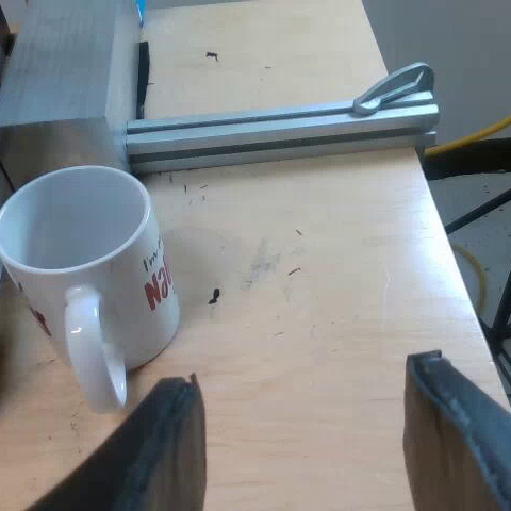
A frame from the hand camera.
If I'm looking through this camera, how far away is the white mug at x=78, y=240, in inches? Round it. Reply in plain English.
The depth of the white mug at x=78, y=240 is 16 in.
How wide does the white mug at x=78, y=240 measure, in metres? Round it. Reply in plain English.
In reality, the white mug at x=78, y=240 is 0.08 m wide.
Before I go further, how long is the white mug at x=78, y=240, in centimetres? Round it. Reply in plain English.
The estimate for the length of the white mug at x=78, y=240 is 12 cm.
